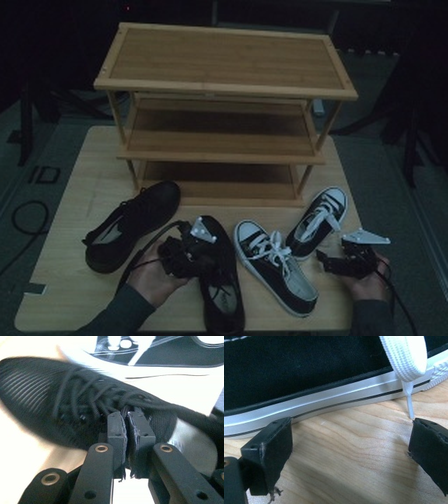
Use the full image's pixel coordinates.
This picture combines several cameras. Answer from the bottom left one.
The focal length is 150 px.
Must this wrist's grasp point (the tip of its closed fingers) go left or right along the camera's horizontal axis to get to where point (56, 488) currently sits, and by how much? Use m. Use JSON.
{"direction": "left", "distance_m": 0.028}

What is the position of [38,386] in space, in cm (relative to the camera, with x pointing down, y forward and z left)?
(-3.7, 16.4, 8.0)

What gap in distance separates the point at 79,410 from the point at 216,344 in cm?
19.8

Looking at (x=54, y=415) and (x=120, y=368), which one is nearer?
(x=54, y=415)

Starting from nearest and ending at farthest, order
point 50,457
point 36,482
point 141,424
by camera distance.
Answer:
point 36,482 → point 141,424 → point 50,457

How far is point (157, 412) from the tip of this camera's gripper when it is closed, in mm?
56

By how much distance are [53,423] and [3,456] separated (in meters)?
0.089

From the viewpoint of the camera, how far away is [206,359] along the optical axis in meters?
0.207

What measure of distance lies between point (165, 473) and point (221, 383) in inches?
9.35

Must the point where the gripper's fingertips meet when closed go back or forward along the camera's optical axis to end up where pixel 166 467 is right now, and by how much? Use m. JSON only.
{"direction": "back", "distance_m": 0.053}

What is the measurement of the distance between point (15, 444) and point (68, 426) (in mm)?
88

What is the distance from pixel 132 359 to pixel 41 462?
17.6 centimetres

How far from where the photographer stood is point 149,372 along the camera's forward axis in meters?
0.212

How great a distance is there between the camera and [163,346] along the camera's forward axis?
0.195 m

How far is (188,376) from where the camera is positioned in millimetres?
223

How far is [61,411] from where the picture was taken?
0.154m

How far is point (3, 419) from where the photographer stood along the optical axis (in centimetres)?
19.4

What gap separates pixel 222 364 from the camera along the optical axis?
8.38 inches

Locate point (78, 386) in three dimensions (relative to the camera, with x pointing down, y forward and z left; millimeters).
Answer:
(-36, 165, 36)

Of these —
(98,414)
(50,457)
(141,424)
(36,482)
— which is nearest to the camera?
(36,482)

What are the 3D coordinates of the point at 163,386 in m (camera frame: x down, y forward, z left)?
(-0.049, 0.226, -0.076)

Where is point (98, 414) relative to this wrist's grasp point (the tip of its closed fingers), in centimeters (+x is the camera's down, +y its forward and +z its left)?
(-1.3, 3.6, 2.2)

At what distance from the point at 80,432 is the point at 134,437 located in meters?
0.081

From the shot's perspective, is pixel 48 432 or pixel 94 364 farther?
pixel 94 364

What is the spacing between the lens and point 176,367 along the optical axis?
0.210 metres

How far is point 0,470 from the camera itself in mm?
180

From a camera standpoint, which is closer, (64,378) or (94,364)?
(64,378)
